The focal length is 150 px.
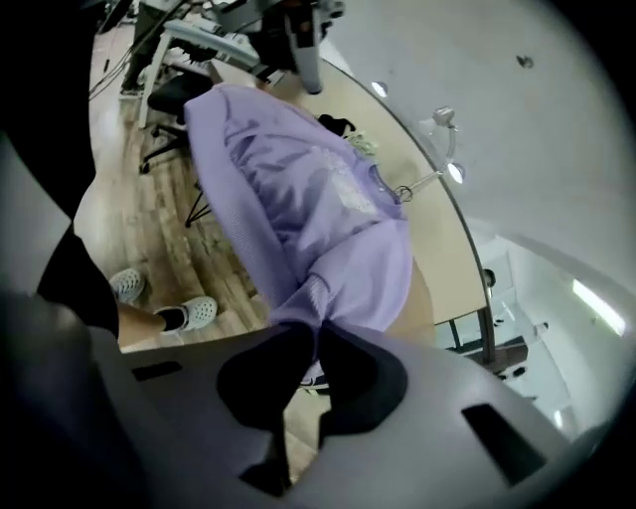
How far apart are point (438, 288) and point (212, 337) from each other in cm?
108.3

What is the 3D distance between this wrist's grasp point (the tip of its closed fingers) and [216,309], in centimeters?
71.6

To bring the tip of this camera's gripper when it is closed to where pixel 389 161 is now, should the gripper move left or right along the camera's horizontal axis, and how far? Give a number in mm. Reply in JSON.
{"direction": "right", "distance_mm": 317}

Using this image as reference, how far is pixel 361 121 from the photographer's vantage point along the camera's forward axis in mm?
561

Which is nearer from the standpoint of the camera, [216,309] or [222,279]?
[216,309]

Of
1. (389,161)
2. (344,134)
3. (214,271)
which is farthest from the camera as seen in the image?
(214,271)

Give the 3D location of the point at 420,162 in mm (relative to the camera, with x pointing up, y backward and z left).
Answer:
(356, -498, -427)

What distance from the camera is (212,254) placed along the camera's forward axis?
0.722 m

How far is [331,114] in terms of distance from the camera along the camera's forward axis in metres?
0.614

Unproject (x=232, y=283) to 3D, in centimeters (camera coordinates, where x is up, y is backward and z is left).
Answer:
(-19.2, -74.3, 46.5)

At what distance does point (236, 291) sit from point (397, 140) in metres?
1.071

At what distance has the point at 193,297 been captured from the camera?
1.869ft

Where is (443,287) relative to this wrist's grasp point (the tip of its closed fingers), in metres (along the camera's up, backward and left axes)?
(-0.129, -0.459, -0.593)

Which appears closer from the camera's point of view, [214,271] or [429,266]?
[429,266]

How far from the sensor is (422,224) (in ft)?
1.836

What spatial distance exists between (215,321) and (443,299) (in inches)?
43.43

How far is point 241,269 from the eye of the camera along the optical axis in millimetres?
812

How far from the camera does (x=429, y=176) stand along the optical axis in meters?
0.409

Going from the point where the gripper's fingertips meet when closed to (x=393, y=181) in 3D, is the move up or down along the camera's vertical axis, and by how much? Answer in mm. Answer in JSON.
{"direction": "up", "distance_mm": 344}

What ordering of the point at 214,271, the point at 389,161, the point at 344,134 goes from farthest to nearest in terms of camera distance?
1. the point at 214,271
2. the point at 389,161
3. the point at 344,134

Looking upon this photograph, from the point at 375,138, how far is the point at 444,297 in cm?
80.4

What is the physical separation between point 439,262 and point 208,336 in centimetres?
109.8

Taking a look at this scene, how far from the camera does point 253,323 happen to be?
0.743 m

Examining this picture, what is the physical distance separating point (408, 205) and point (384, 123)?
38.4 cm

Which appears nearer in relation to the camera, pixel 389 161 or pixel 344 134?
pixel 344 134

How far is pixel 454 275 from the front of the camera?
53.0 centimetres

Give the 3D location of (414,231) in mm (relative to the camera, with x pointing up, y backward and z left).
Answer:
(76, -584, -423)
